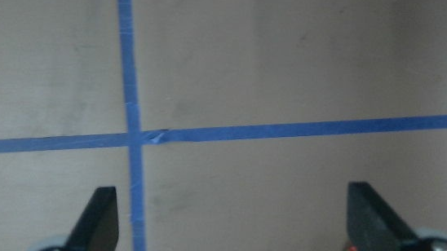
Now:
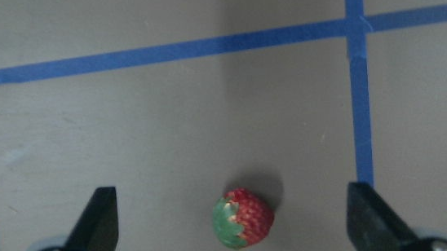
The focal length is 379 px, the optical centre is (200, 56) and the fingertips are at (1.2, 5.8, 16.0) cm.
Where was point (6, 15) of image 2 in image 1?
[195, 88]
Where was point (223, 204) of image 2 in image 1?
out of view
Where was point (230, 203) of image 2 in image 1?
out of view
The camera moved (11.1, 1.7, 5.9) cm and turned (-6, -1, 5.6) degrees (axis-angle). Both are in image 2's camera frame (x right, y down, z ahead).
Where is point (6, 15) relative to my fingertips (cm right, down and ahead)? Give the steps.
In image 1: (195, 88)
Lens distortion: small
Corrected for the turn = (195, 88) rotated by (6, 1, -5.6) degrees = (203, 48)
Disparity in x = 203 - 6 = 197 px
Pixels from centre = 203 - 200 = 3 px
Depth = (focal length * move right - pixels from centre * move ahead) / disparity = (379 * 11.1 - 3 * 5.9) / 197 = (4206.9 - 17.7) / 197 = 4189.2 / 197 = 21.3 cm
Right of the camera = (x - centre x) * depth / focal length = (6 - 200) * 21.3 / 379 = -10.9 cm
Down from the camera = (y - centre y) * depth / focal length = (15 - 56) * 21.3 / 379 = -2.3 cm
Offset = (right, down, depth) - fingertips = (-10.9, -2.3, 21.3) - (1.2, 5.8, 16.0) = (-12.1, -8.1, 5.3) cm
Would the fingertips close on that exact spot? no
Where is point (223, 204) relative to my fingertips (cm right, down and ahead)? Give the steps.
In image 1: out of view, so can't triangulate
Depth by eye: about 21.7 cm
Right of the camera = (x - centre x) * depth / focal length = (223 - 200) * 21.7 / 379 = 1.3 cm
Down from the camera = (y - centre y) * depth / focal length = (204 - 56) * 21.7 / 379 = 8.5 cm
Offset = (right, down, depth) - fingertips = (1.3, 8.5, 21.7) - (1.2, 5.8, 16.0) = (0.1, 2.7, 5.7) cm
Would the fingertips close on that exact spot? no
